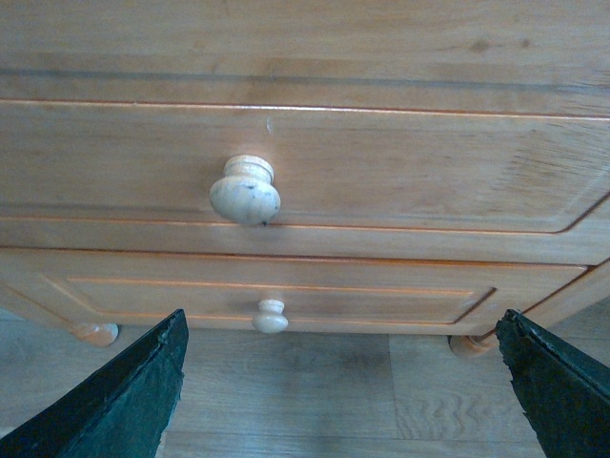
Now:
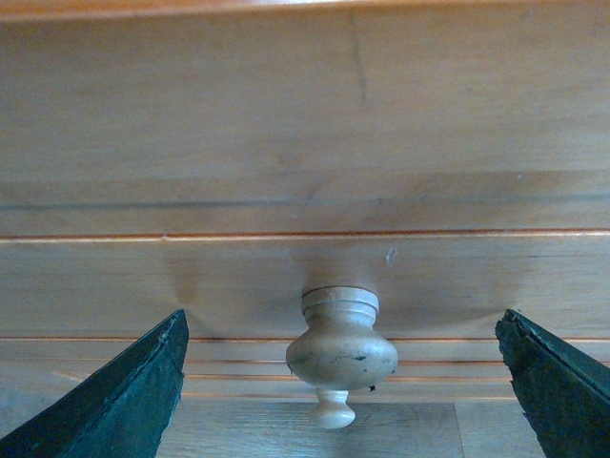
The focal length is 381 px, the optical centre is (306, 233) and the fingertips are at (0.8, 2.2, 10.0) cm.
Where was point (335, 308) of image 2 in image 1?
[243, 166]
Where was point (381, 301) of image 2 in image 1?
[275, 171]
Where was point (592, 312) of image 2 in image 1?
[416, 191]
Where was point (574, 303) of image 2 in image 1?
[404, 180]
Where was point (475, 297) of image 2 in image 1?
[335, 170]
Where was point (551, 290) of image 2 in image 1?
[379, 165]
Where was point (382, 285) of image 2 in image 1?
[272, 155]
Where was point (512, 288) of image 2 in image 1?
[354, 161]
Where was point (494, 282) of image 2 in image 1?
[340, 155]
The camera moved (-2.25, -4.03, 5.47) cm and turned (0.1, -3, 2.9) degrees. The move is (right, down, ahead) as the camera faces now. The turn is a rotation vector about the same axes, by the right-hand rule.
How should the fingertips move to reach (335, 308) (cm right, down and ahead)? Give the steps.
Match in image 1: (243, 166)
Lens distortion: small
Without the rotation = (243, 166) rotated by (-0.1, 3, -2.9) degrees = (260, 170)
Shift in y = 170 − 308 = -138 px
Pixels from centre = 170 − 233 = -63 px
Depth = (focal length × move down − pixels from centre × move ahead) / shift = (381 × (-4.03) − (-63) × 5.47) / (-138) = (-1535.43 − (-344.61)) / (-138) = -1190.82 / (-138) = 8.6 cm
Right of the camera = (x − centre x) × depth / focal length = (335 − 306) × 8.6 / 381 = 0.7 cm
Down from the camera = (y − centre y) × depth / focal length = (308 − 233) × 8.6 / 381 = 1.7 cm
Offset = (right, down, depth) − fingertips = (0.7, 1.7, 8.6) − (0.8, 2.2, 10.0) = (-0.1, -0.5, -1.4) cm
Is that point where the fingertips would close? maybe
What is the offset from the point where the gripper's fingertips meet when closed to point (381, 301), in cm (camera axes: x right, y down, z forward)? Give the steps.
Match in image 1: (275, 171)
Lens distortion: small
Without the rotation = (275, 171) rotated by (-0.1, 3, -2.9) degrees = (292, 173)
Shift in y = 173 − 301 = -128 px
Pixels from centre = 173 − 233 = -60 px
Depth = (focal length × move down − pixels from centre × move ahead) / shift = (381 × (-4.03) − (-60) × 5.47) / (-128) = (-1535.43 − (-328.2)) / (-128) = -1207.23 / (-128) = 9.4 cm
Right of the camera = (x − centre x) × depth / focal length = (381 − 306) × 9.4 / 381 = 1.9 cm
Down from the camera = (y − centre y) × depth / focal length = (301 − 233) × 9.4 / 381 = 1.7 cm
Offset = (right, down, depth) − fingertips = (1.9, 1.7, 9.4) − (0.8, 2.2, 10.0) = (1.1, -0.5, -0.6) cm
Is that point where the fingertips would close? yes
